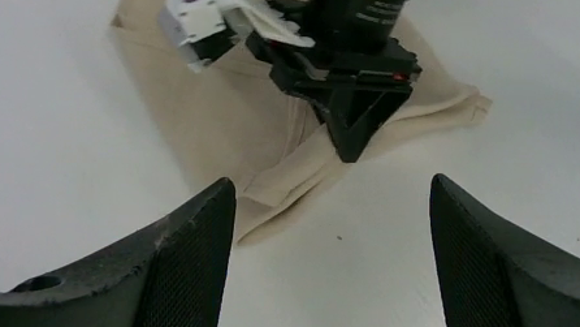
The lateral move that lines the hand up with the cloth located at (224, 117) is 8.6cm to the left.
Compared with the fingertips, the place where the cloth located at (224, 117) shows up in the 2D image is higher.
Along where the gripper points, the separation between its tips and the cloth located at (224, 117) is 18.5cm.
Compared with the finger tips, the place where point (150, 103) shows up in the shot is higher.
